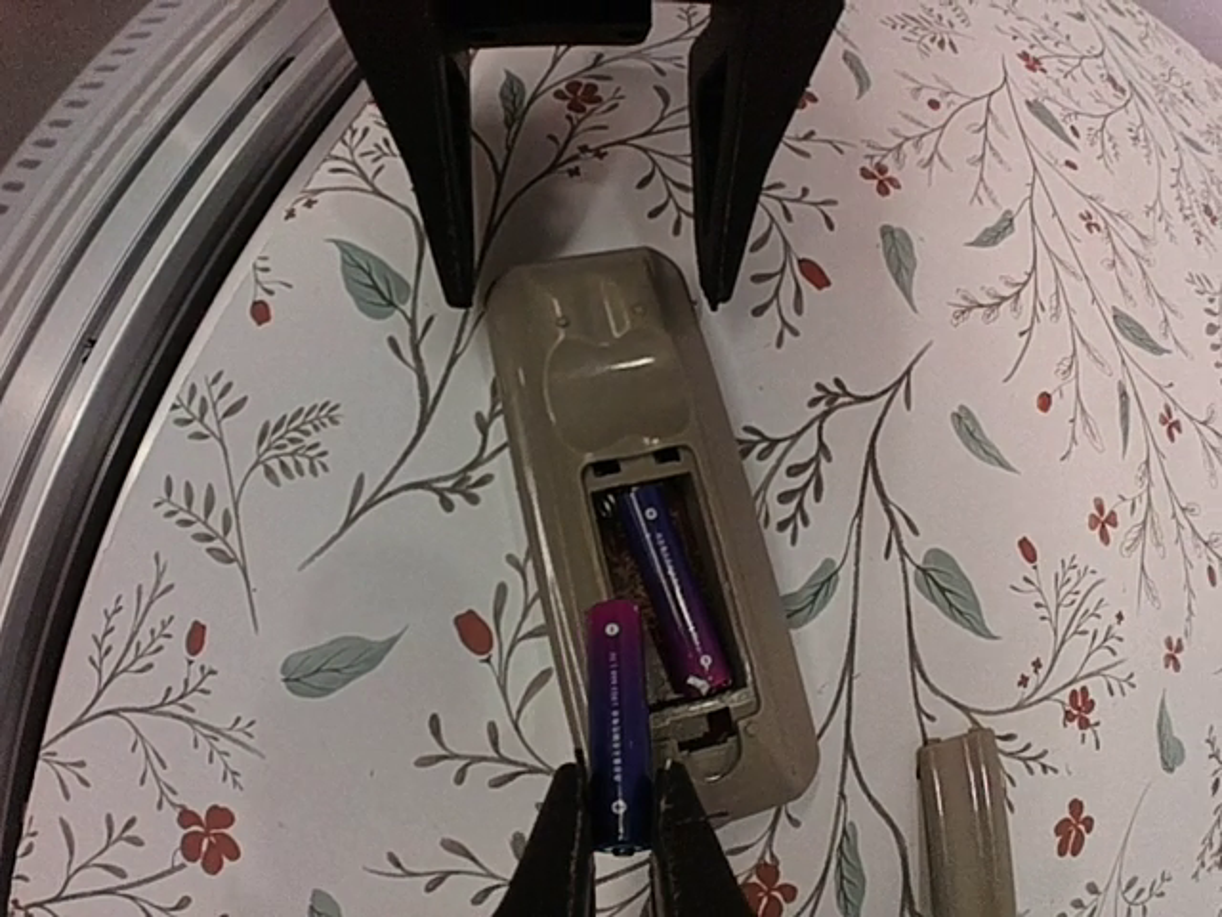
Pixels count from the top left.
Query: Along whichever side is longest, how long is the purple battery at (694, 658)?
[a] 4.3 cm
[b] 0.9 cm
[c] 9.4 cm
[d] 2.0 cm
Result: a
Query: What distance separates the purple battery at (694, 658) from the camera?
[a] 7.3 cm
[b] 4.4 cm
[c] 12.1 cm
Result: c
